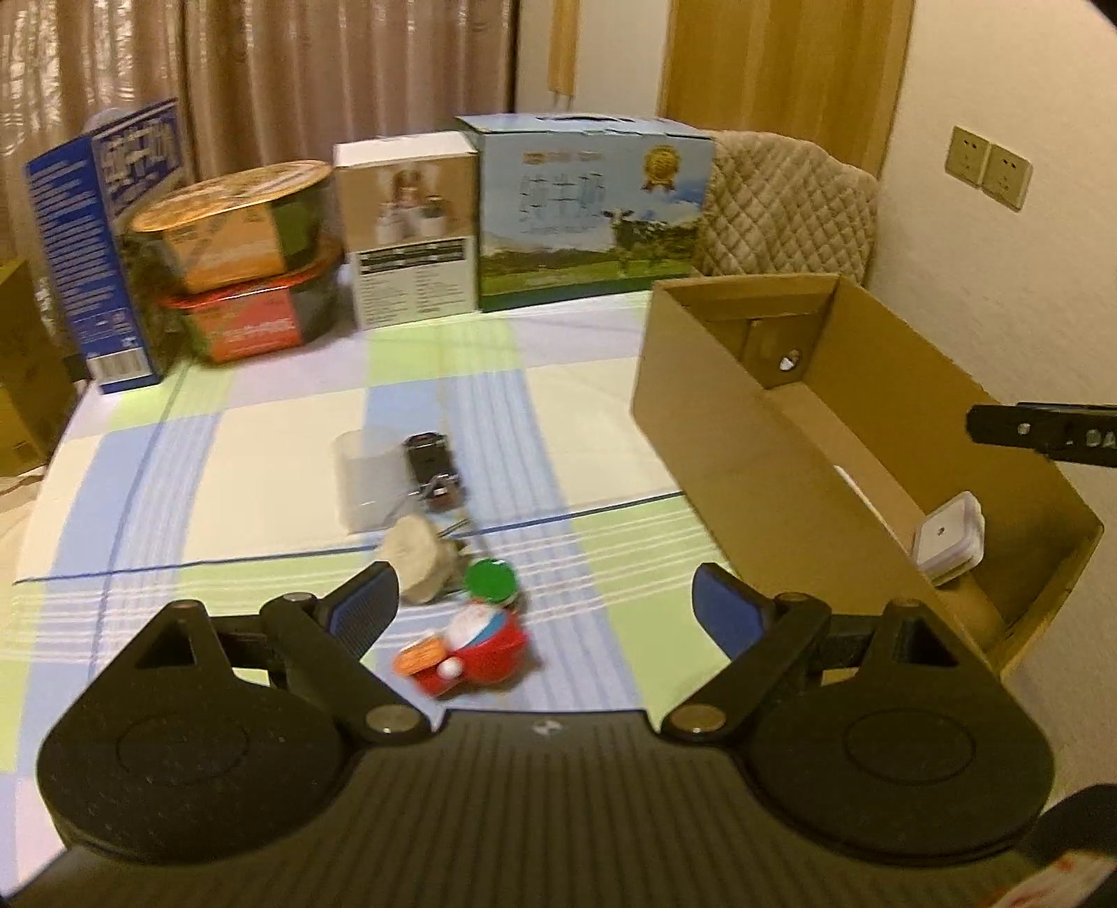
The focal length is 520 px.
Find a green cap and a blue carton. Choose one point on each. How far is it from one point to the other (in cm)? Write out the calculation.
Green cap: pixel (490, 581), depth ≈ 29.3 cm
Blue carton: pixel (591, 206), depth ≈ 51.1 cm
Difference across the image ≈ 33.9 cm
Depth difference = 51.1 − 29.3 = 21.8 cm
Total distance = √(difference across the image² + depth difference²) = √(33.9² + 21.8²) = 40.3 cm
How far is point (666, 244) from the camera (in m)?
0.58
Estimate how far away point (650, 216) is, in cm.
54.4
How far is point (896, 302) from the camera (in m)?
0.81
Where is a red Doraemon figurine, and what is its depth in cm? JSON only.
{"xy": [482, 645], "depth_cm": 25.2}
